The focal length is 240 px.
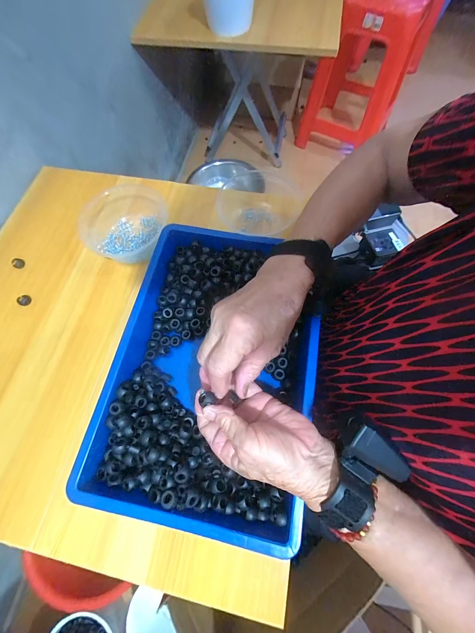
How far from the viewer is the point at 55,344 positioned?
0.39 meters

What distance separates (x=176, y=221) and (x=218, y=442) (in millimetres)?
426

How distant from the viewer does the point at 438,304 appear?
0.693 ft

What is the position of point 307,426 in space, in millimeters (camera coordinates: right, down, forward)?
(70, 109, 241)

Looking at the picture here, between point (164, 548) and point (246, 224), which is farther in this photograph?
point (246, 224)

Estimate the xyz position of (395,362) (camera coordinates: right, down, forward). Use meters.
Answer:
(0.166, 0.048, 0.255)

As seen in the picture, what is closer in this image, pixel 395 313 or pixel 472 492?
pixel 472 492

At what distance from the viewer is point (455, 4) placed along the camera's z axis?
1.25 metres

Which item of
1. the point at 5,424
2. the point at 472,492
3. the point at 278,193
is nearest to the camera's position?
the point at 472,492

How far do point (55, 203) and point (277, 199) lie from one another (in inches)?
17.10

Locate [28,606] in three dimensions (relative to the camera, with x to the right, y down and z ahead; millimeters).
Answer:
(-546, 757, 635)

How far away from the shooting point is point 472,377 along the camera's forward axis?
7.52 inches

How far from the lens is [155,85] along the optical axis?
3.000 feet

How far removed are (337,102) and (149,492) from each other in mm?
1711

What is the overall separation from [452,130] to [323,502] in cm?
34.1

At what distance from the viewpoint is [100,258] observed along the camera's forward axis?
0.41 meters

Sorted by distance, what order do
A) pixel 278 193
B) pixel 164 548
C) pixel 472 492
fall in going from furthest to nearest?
1. pixel 278 193
2. pixel 164 548
3. pixel 472 492

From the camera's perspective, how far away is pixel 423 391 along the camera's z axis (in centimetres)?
22.4

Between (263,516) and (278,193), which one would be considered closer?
(263,516)

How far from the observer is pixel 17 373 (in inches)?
14.72

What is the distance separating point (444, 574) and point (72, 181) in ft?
2.46

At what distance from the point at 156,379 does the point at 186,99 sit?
1374 millimetres

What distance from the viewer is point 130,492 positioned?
26.7 centimetres
